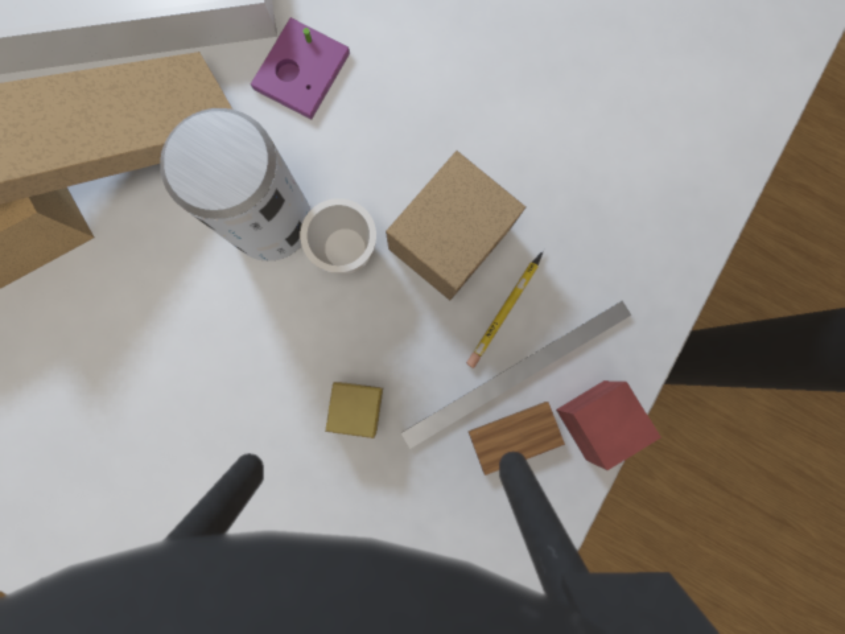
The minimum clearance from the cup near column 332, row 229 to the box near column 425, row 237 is 0.7 cm.
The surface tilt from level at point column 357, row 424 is 0 deg.
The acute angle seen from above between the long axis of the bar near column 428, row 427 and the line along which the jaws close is 30 deg.
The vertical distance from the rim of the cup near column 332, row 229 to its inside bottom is 4.0 cm.
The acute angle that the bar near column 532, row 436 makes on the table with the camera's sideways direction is 20 deg.
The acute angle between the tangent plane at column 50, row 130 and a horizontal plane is 26 deg.
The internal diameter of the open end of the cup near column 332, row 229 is 4.4 cm.
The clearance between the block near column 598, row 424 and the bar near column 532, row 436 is 0.5 cm.
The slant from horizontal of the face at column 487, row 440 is 0 deg.
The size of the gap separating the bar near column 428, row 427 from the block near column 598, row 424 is 3.2 cm.
